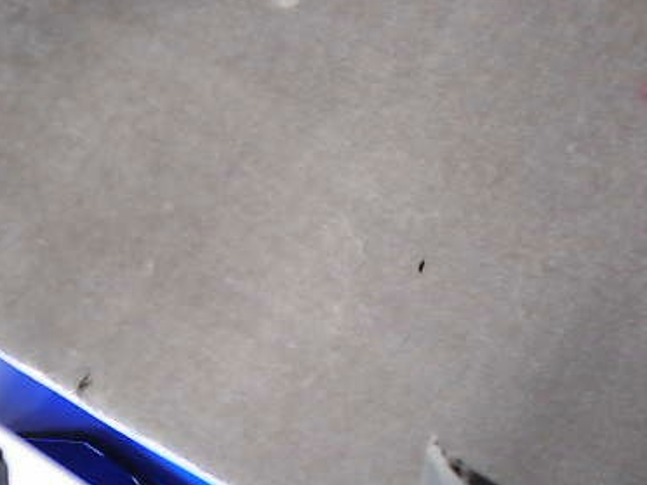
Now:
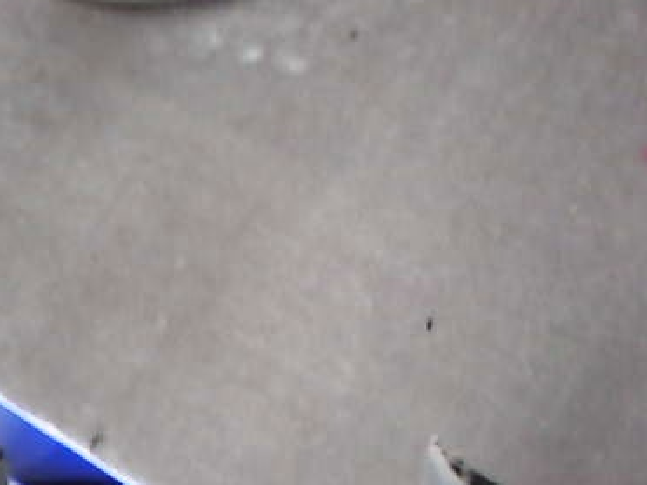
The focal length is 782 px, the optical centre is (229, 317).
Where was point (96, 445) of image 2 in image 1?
[83, 390]
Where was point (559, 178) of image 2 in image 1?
[555, 116]
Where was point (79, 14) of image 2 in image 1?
out of view
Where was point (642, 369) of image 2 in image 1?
[636, 309]
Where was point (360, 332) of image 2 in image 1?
[351, 275]
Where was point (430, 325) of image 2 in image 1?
[422, 267]
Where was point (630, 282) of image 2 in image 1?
[625, 222]
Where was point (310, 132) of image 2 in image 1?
[300, 71]
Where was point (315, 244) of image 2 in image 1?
[305, 185]
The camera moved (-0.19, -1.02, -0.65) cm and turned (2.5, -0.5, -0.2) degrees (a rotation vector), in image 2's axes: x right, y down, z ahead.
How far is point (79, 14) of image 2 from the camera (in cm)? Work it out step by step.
In image 1: out of view, so can't triangulate
Estimated depth ~ 44.5 cm
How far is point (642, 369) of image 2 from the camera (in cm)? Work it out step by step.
In image 1: (636, 309)
Lens distortion: small
With the camera's turn undone = (636, 309) rotated by (-2.5, 0.5, 0.2) degrees = (645, 345)
Parallax in y = 345 - 369 = -24 px
Pixels from centre = 345 - 317 = 28 px
Depth = (focal length * move down - pixels from centre * move ahead) / parallax = (782 * (-1.02) - 28 * (-0.65)) / (-24) = (-797.64 - (-18.2)) / (-24) = -779.44 / (-24) = 32.5 cm
